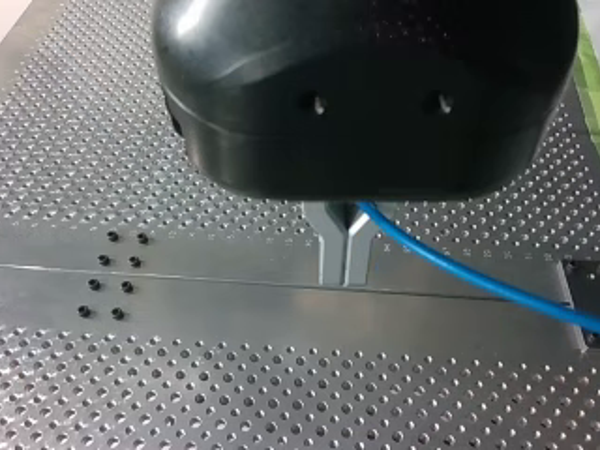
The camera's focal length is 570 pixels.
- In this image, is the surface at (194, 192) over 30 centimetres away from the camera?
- yep
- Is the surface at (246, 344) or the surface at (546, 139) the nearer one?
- the surface at (246, 344)
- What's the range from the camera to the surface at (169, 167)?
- 64.8 centimetres
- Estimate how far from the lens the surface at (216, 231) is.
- 58.4 centimetres
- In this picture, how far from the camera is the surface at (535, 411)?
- 45.9 centimetres
